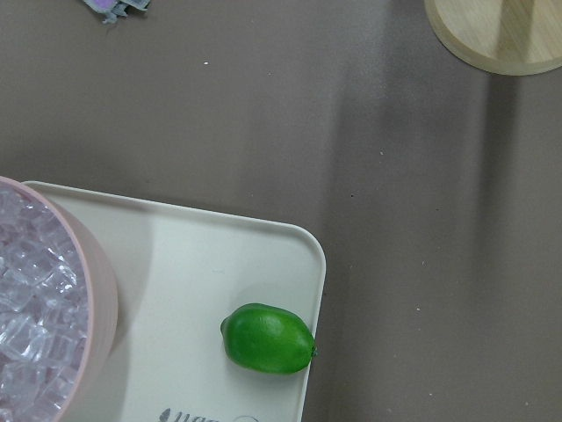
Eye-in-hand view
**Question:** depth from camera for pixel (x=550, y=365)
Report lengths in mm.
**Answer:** Around 306 mm.

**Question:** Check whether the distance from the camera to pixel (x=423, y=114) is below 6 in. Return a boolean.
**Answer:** false

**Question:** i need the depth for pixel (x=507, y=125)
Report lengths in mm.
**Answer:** Roughly 335 mm from the viewpoint.

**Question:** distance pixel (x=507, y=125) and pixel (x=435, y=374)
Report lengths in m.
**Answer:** ~0.210 m

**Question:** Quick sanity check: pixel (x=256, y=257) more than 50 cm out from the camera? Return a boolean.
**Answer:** false

